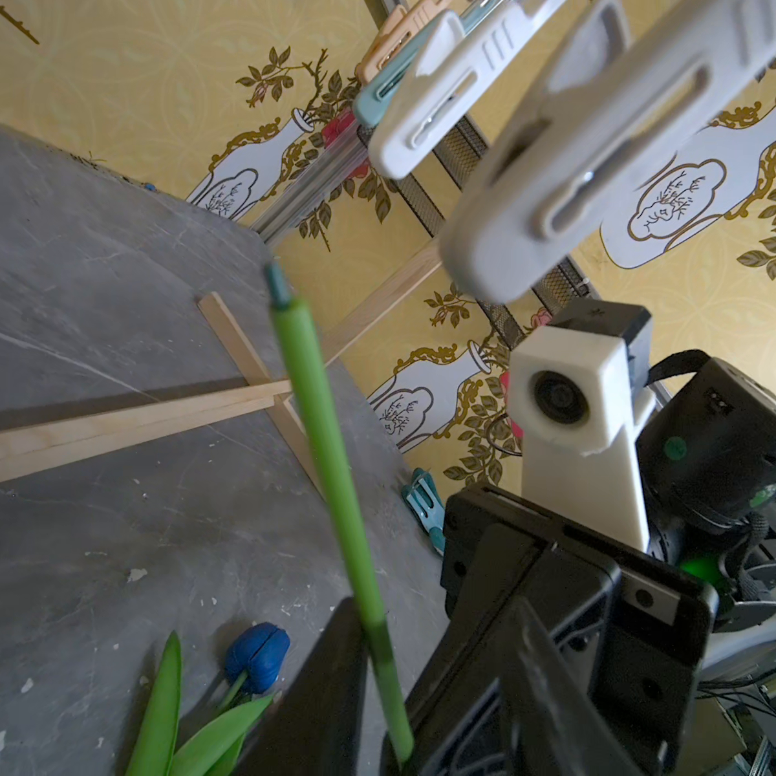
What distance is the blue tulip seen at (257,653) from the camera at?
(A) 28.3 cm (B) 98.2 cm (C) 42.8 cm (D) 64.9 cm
A
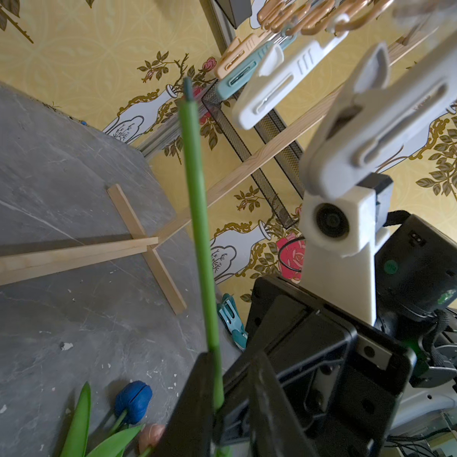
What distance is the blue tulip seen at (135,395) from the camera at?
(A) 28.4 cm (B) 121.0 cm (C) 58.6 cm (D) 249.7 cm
A
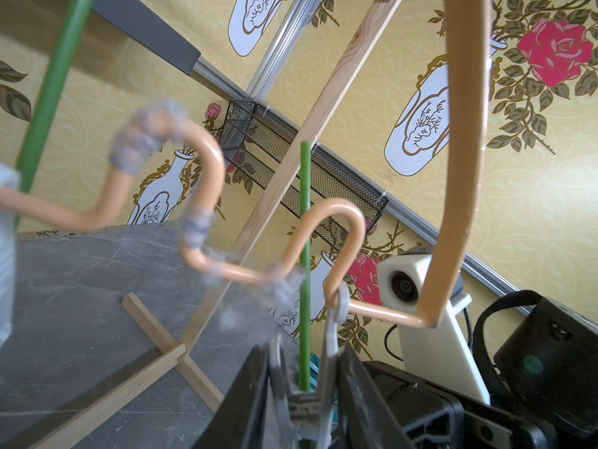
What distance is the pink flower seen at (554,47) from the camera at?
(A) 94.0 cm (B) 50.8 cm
B
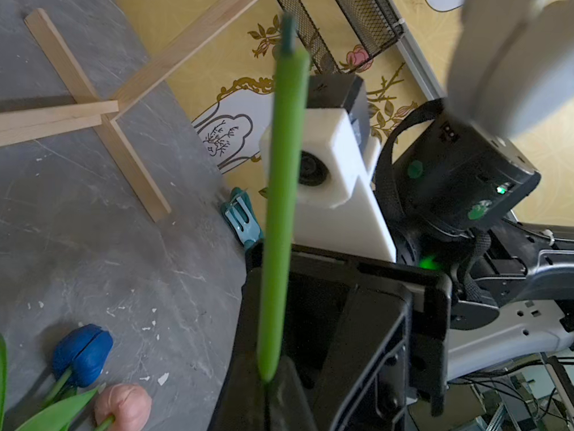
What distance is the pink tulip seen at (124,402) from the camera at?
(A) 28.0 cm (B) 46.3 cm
A
